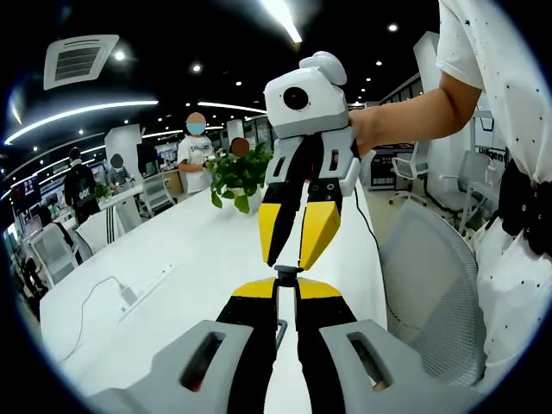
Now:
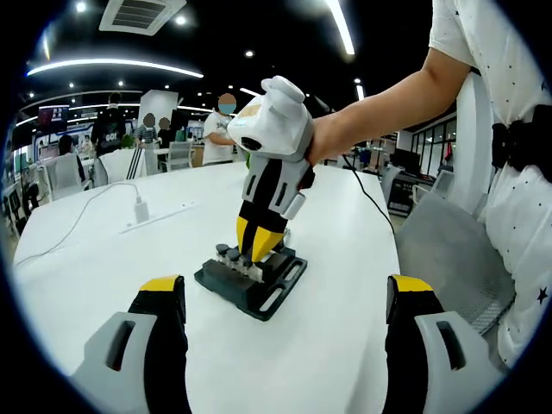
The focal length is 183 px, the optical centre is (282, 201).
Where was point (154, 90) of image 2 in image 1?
[115, 127]
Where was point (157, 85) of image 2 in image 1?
[116, 123]
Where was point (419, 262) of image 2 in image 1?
[406, 290]
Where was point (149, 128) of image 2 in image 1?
[119, 169]
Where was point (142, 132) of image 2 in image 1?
[113, 175]
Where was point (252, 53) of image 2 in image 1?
[200, 67]
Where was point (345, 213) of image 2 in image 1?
hidden
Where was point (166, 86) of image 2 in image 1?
[126, 121]
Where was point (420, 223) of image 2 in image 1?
[404, 241]
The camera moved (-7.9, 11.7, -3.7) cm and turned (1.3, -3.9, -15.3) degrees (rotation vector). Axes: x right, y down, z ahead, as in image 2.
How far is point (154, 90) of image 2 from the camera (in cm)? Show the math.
In image 1: (115, 127)
Lens distortion: too large to triangulate
Depth by eye: about 404.1 cm
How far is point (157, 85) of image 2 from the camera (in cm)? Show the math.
In image 1: (116, 123)
Lens distortion: too large to triangulate
Depth by eye: about 393.8 cm
